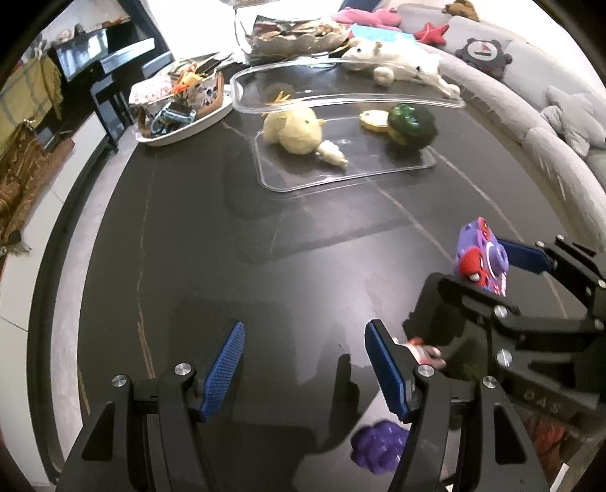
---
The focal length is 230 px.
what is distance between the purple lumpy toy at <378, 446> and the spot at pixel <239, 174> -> about 27.9 cm
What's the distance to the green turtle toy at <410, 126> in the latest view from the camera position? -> about 20.9 cm
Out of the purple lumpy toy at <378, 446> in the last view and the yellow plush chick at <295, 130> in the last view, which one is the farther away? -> the yellow plush chick
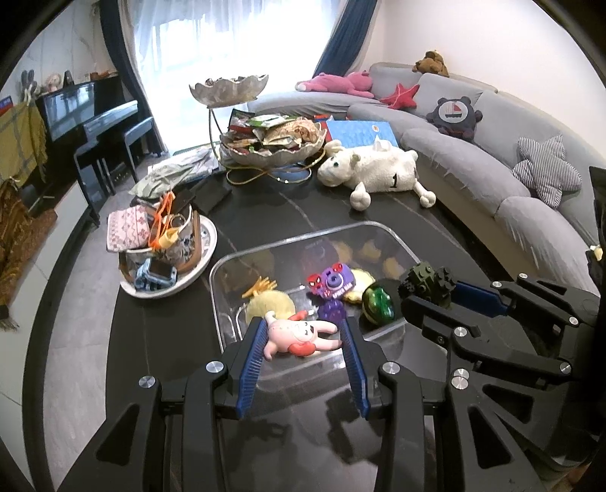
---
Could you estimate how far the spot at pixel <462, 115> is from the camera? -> about 103.2 cm
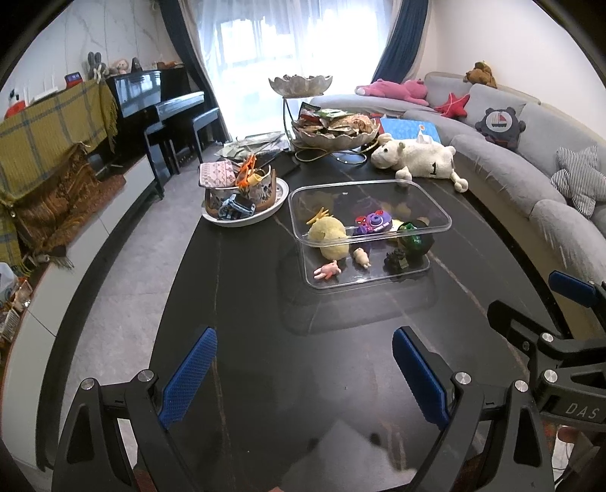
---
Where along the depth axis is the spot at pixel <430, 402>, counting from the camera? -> about 6.1 cm
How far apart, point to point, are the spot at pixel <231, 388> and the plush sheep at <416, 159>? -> about 68.1 cm
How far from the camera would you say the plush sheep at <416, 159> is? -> about 55.9 cm
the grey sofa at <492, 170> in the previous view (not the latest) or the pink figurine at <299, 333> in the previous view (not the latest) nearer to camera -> the pink figurine
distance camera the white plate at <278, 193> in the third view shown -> about 54.4 cm
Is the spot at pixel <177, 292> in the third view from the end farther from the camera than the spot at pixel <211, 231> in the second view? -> no
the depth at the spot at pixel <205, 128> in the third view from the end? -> about 30.8 cm
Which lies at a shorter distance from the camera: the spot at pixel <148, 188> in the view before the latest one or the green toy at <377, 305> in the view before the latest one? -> the green toy at <377, 305> in the view before the latest one
